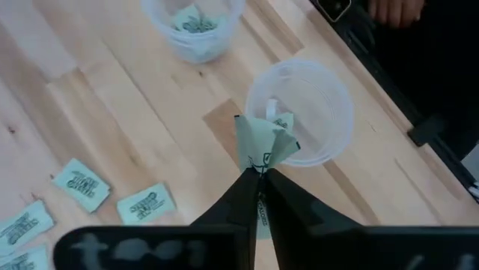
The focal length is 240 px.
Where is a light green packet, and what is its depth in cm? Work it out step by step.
Pixel: (77, 180)
Edge pixels: (63, 169), (102, 201)
Size in the image = √((102 − 63)² + (201 − 169)²) = 50 px
Physical size ≈ 6.0 cm
Depth = focal length × physical size ÷ size in the image = 240 × 6.0 ÷ 50 = 28.8 cm
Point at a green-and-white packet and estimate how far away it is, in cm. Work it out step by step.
Pixel: (20, 229)
Edge pixels: (14, 216), (29, 241)
Size in the image = √((29 − 14)² + (241 − 216)²) = 29 px
Physical size ≈ 3.2 cm
Depth = focal length × physical size ÷ size in the image = 240 × 3.2 ÷ 29 = 26.5 cm
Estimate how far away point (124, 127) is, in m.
0.298
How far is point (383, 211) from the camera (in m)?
0.314
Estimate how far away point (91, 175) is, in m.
0.283
